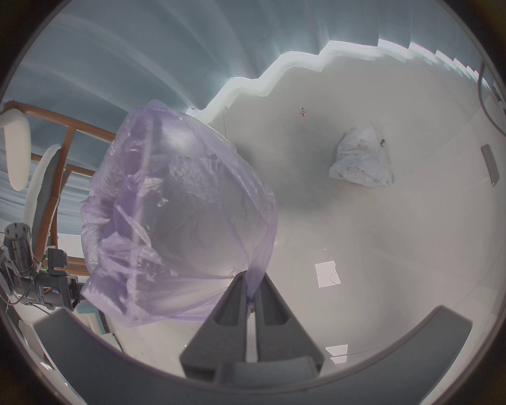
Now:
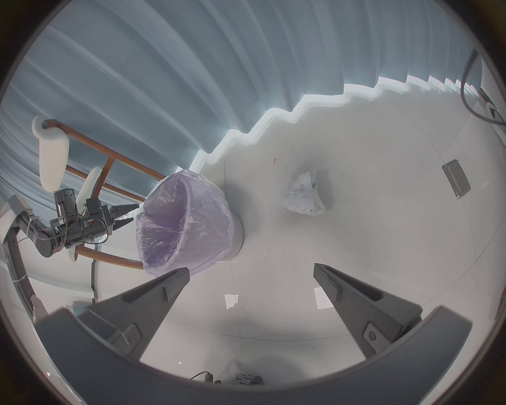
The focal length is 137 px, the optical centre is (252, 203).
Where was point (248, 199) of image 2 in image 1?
[266, 166]
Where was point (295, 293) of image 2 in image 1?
[346, 303]
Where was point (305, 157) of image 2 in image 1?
[347, 109]
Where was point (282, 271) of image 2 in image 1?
[328, 274]
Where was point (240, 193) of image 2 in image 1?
[252, 157]
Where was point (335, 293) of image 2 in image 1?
on the gripper
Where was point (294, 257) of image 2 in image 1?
[348, 253]
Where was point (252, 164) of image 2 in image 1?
[267, 116]
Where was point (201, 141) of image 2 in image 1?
[191, 90]
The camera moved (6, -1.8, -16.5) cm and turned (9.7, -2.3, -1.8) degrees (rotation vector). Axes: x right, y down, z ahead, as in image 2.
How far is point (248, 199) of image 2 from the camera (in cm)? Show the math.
In image 1: (266, 166)
Lens distortion: small
Corrected for the turn = (266, 166) rotated by (-9.7, 2.3, 1.8) degrees = (272, 190)
Shift in x = 272 - 248 = 24 px
Pixels from centre = 272 - 252 = 20 px
Depth = (focal length · move right - pixels from centre · move ahead) / shift = (137 · 6 - 20 · (-16.5)) / 24 = (822 - (-330)) / 24 = 1152 / 24 = 48.0 cm
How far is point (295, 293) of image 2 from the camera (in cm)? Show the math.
In image 1: (346, 303)
Lens distortion: too large to triangulate
Depth ≈ 30.7 cm
